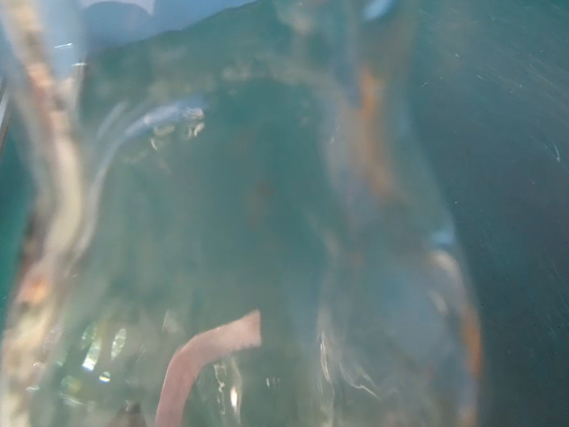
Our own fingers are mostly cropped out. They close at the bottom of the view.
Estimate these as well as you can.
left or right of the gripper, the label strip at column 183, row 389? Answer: left
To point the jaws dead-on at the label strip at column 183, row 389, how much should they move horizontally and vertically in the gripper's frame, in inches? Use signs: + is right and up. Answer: -2, -5
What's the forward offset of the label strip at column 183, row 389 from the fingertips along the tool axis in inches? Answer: 4
